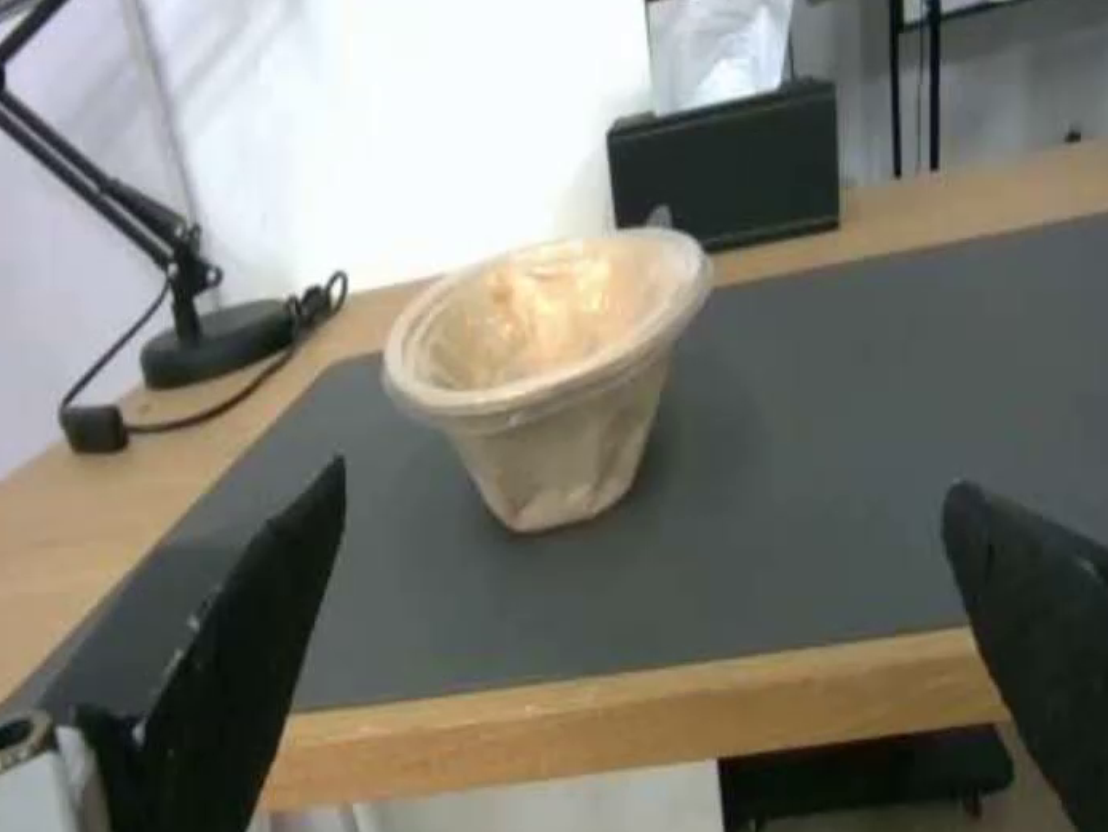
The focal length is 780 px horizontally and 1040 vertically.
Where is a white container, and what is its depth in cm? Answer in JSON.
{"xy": [537, 436], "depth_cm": 30.6}
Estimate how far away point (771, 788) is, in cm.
128.7
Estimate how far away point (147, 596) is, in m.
0.093
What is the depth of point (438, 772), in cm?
28.4
